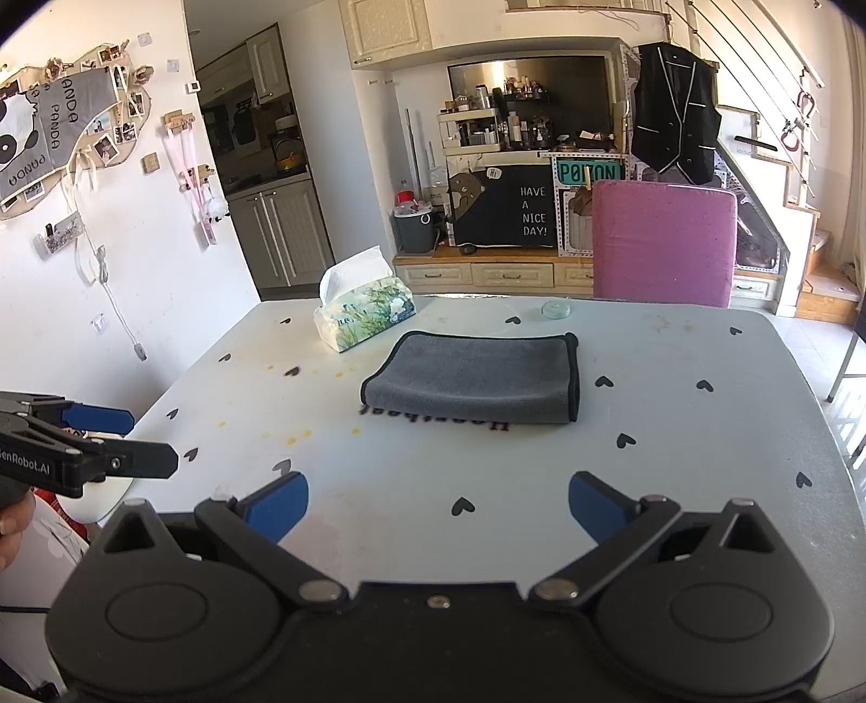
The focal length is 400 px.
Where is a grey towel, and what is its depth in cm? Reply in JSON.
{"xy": [482, 379], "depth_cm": 56.3}
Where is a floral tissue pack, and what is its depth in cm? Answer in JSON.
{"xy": [362, 296], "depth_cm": 70.5}
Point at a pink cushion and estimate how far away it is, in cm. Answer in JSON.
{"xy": [663, 240], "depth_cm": 160.8}
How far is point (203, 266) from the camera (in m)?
1.183
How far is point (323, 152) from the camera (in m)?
2.060
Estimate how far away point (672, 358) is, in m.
0.551
